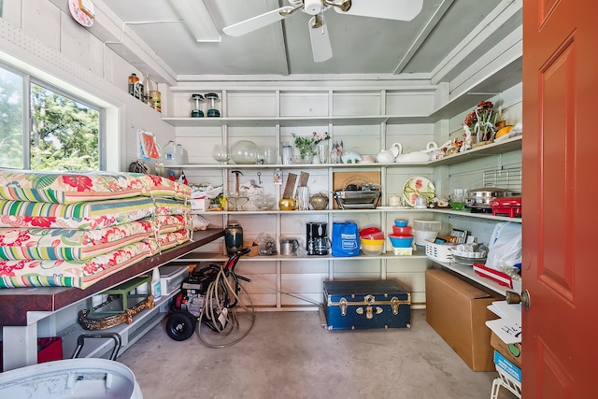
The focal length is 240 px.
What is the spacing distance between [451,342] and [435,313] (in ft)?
0.95

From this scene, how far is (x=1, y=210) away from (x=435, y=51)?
3197 millimetres

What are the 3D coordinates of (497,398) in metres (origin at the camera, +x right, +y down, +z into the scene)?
(1.28, 1.28, 1.56)

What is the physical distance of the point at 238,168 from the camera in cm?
279

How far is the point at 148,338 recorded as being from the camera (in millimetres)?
2221

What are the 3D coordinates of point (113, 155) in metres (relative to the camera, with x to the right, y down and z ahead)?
(-1.57, -0.37, 2.05)

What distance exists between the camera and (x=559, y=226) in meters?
0.64

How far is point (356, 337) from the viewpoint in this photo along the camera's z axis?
2.23 m

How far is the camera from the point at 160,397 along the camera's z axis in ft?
5.17

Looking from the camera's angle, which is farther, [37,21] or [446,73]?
[446,73]

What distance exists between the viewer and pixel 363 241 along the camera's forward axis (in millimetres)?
2604

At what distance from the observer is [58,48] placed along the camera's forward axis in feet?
5.14

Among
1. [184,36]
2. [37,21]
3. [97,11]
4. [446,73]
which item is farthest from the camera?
[446,73]

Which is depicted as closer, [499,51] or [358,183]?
[499,51]

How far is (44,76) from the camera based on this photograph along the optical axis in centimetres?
150

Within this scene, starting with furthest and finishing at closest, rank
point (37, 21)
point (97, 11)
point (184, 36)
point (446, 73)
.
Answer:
point (446, 73), point (184, 36), point (97, 11), point (37, 21)

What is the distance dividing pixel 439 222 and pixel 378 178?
0.80 meters

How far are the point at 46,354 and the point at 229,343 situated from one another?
120cm

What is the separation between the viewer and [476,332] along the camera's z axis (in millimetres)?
1817

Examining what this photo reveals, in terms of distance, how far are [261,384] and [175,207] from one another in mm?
1382

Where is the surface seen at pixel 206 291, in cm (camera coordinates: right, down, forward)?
(-88, 87, 229)

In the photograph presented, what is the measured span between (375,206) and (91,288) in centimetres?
235

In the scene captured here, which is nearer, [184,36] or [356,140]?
[184,36]
